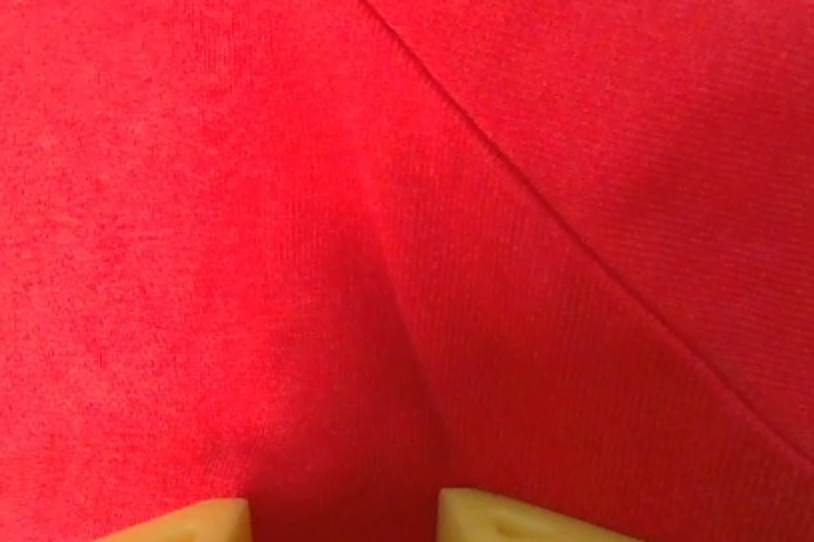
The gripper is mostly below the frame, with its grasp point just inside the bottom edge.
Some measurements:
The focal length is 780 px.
- How much lateral travel brings the tool tip in line with the red cloth at [327, 139]? Reply in plain English.
- Compared with the fingertips, the red cloth at [327, 139] sits off to the side by 2 millimetres left.
- What is the remaining forward travel for the fingers to reach the red cloth at [327, 139]? Reply in plain English.
- Projected onto the approach axis, the distance from the fingertips to the red cloth at [327, 139] comes to 24 millimetres.
